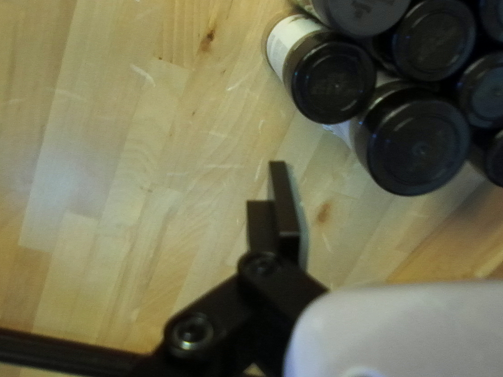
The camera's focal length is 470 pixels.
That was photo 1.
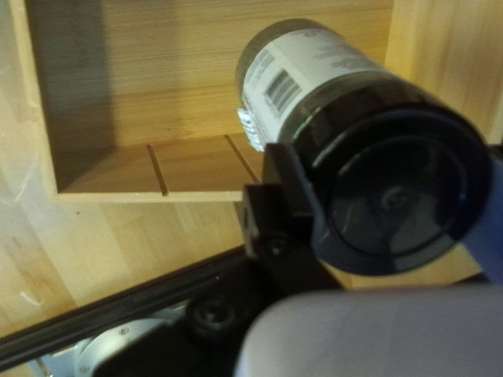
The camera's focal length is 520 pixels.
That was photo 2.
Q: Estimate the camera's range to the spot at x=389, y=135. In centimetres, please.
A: 15
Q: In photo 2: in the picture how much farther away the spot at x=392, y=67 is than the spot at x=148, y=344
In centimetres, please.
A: 30
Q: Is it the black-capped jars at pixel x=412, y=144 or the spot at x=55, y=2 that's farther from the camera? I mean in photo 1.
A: spot at x=55, y=2
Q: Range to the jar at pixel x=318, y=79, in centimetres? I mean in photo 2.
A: 17
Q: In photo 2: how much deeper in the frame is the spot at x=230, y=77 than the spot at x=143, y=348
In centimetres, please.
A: 27
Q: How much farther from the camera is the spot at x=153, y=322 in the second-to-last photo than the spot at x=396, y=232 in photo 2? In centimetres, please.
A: 28
